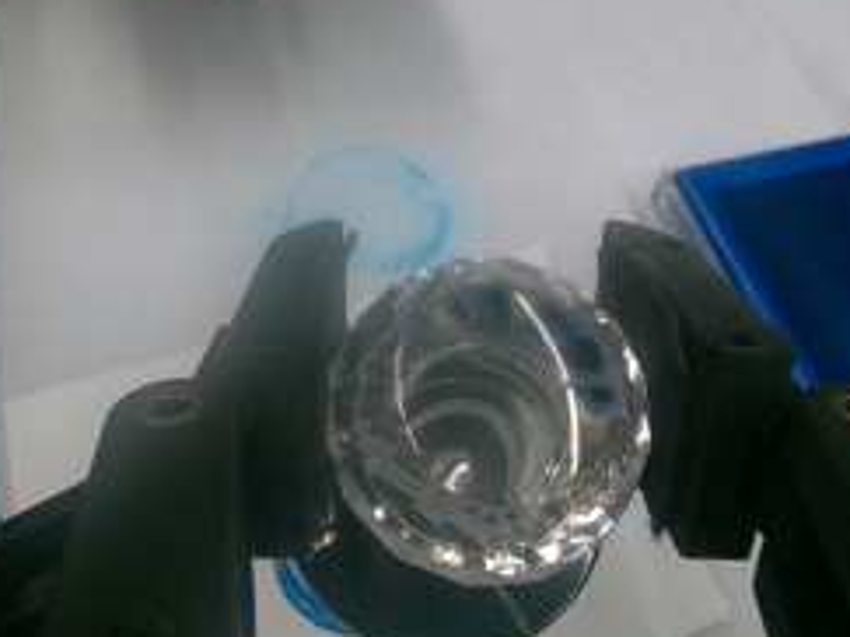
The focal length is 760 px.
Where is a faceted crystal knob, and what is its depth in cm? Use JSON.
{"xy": [487, 393], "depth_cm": 8.0}
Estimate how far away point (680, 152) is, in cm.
24.7
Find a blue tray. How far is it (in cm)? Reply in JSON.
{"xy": [841, 232], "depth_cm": 21.7}
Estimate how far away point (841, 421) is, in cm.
6.6
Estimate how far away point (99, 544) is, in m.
0.054
